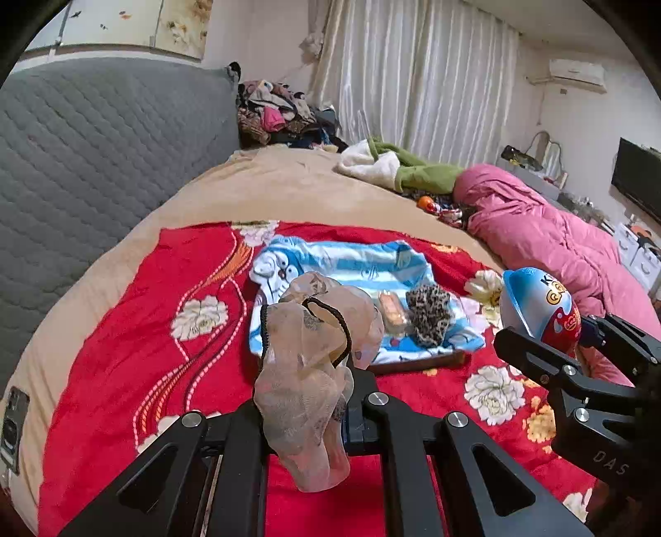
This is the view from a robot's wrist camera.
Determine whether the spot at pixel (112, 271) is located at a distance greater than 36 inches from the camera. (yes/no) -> No.
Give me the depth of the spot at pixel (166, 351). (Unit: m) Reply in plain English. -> From where the picture was taken, the spot at pixel (166, 351) is about 0.297 meters away.
